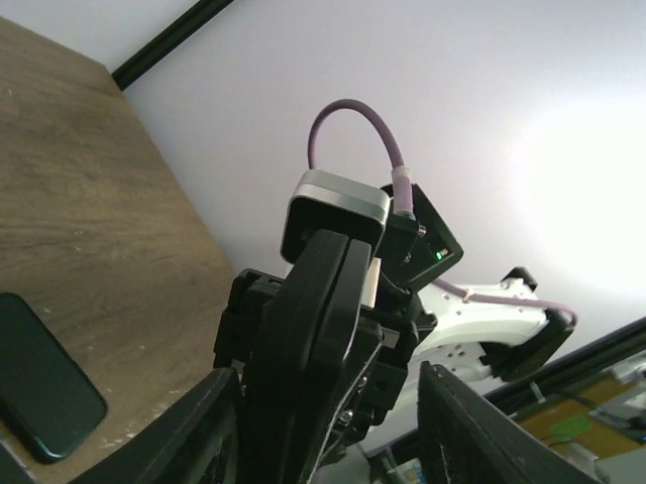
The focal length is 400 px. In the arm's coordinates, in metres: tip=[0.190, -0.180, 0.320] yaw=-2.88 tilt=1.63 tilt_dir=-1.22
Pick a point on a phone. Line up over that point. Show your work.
Phone: at (52, 405)
Spot straight below the gripper: below the image
Gap right in the image ≈ 0.012 m
Gap up in the image ≈ 0.200 m
Image right, in the arm's axes = (cos(yaw), sin(yaw)) = (cos(-2.88), sin(-2.88)) = (-0.966, -0.259)
Image up, in the arm's axes = (-sin(yaw), cos(yaw)) = (0.259, -0.966)
Move = gap right × image right + gap up × image up = 0.012 × (-0.966, -0.259) + 0.200 × (0.259, -0.966) = (0.040, -0.196) m
Target = tip + move = (0.190, -0.180) + (0.040, -0.196) = (0.230, -0.376) m
Length of the move = √(0.040² + (-0.196)²) = 0.200 m
Lined up before moving (within 0.02 m)? 0.200 ≥ 0.02, so no
